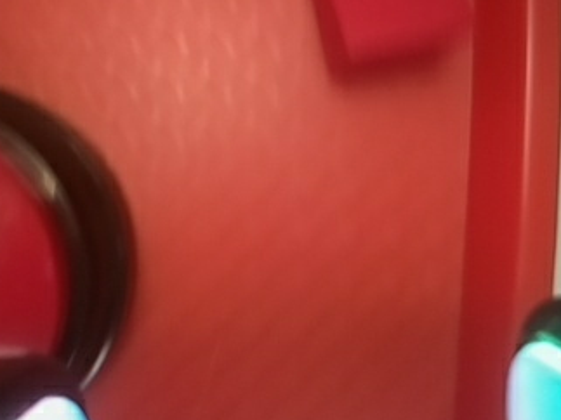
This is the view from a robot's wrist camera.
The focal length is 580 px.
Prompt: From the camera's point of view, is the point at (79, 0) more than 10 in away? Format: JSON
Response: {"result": false}

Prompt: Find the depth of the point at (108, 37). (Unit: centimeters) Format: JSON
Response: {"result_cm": 15.2}

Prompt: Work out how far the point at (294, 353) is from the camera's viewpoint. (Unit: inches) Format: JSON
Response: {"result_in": 6.3}

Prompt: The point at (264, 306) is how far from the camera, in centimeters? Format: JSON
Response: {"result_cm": 15.8}

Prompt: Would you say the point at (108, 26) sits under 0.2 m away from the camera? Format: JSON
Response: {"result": true}

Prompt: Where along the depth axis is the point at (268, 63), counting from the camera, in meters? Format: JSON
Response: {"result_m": 0.154}

